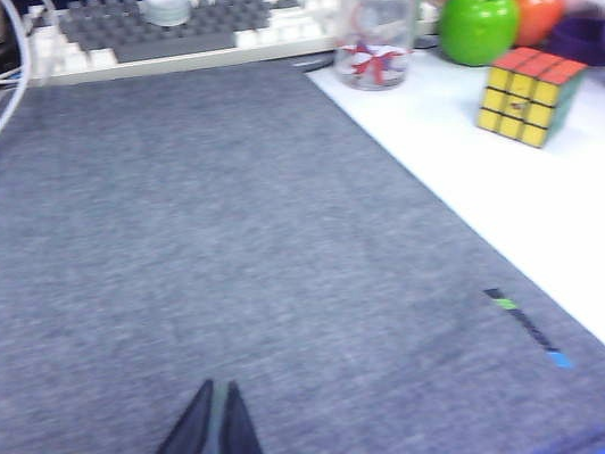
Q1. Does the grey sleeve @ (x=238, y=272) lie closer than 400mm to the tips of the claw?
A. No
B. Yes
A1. B

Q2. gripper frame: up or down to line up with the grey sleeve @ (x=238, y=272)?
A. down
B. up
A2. A

